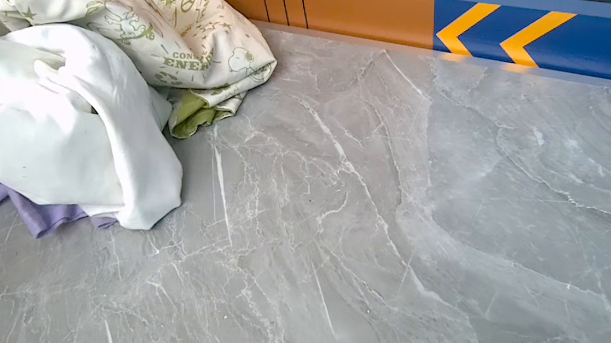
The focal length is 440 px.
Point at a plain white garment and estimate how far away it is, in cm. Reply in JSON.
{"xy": [62, 116], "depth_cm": 37.5}
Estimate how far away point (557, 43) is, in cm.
53.0
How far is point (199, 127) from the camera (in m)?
0.525
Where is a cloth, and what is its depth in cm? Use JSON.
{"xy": [198, 50], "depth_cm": 51.6}
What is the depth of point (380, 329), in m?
0.333
